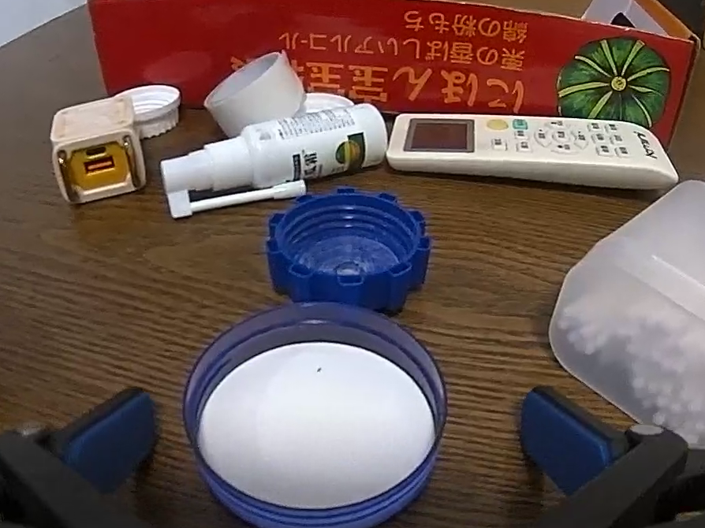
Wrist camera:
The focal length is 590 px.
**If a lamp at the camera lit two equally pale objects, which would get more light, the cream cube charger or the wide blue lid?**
The wide blue lid.

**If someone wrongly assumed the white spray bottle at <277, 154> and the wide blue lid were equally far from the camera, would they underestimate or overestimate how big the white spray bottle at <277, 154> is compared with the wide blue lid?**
Underestimate.

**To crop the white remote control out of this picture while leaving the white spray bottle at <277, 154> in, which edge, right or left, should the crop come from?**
Right.

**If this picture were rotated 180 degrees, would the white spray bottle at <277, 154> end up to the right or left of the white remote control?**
Right.

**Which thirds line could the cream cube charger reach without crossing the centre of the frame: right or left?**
Left.

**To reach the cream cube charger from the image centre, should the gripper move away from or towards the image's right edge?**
Away from.

